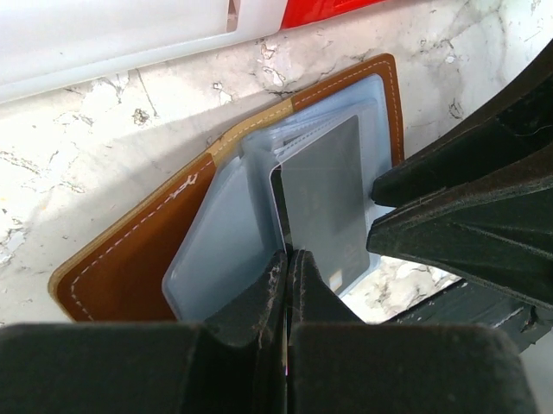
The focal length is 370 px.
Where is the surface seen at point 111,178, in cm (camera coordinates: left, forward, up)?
(5.6, 13.4, 1.0)

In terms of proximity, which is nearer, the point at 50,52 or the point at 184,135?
the point at 50,52

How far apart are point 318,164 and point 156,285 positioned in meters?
0.078

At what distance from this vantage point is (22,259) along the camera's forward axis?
129 millimetres

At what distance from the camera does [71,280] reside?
13.3 cm

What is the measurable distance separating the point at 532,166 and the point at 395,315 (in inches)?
5.98

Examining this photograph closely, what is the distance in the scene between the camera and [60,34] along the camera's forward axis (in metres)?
0.085

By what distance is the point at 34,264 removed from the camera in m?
0.131

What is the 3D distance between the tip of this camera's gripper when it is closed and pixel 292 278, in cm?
3.6

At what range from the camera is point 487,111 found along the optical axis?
0.458ft

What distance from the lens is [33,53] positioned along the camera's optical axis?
0.280 feet

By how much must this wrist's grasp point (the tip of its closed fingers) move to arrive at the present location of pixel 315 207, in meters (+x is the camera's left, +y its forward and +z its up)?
(-0.009, 0.001, 0.020)

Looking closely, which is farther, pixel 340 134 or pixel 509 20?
pixel 509 20

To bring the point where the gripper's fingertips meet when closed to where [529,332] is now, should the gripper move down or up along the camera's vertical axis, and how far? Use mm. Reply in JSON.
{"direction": "down", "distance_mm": 101}

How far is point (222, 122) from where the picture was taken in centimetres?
14.5

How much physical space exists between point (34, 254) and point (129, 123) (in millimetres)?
53

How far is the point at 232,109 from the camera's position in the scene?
14.5 cm

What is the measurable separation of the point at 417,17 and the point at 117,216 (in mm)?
159

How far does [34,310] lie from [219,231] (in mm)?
69

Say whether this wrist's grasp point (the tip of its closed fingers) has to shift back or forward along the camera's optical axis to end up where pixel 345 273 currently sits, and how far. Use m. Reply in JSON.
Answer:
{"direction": "forward", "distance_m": 0.032}

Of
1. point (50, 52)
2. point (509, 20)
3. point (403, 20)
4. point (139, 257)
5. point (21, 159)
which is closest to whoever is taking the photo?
point (50, 52)

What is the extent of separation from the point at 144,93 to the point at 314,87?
6.3 cm

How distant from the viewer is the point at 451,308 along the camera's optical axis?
0.264 meters

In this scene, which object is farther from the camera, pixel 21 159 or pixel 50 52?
pixel 21 159

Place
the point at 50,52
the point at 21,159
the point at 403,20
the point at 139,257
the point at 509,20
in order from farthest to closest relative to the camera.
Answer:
the point at 509,20 → the point at 403,20 → the point at 139,257 → the point at 21,159 → the point at 50,52

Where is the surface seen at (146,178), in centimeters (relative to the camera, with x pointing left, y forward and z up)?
(4.6, 13.9, 1.0)

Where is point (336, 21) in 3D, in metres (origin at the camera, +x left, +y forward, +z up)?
(-0.025, 0.154, 0.077)
